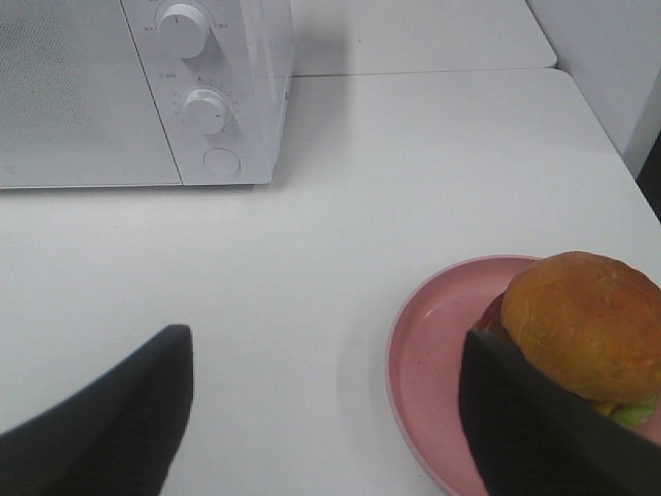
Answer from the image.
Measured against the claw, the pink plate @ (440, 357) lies right.
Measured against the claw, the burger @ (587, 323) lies right.
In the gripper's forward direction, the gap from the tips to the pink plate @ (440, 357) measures 21.6 cm.
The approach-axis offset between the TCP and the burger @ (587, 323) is 14.5 cm.
